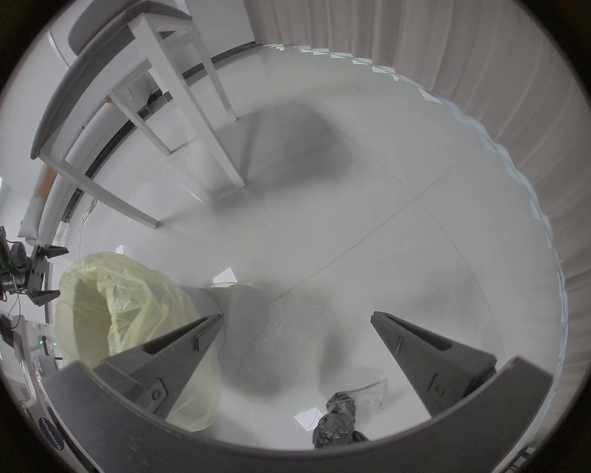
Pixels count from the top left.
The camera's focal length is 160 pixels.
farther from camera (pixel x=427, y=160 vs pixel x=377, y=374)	pixel x=427, y=160
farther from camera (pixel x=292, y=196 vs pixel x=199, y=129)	pixel x=292, y=196
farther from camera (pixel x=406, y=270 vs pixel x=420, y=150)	pixel x=420, y=150
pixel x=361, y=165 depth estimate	37.4 cm
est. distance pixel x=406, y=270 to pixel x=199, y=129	48.2 cm
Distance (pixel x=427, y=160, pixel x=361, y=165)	21.8 cm
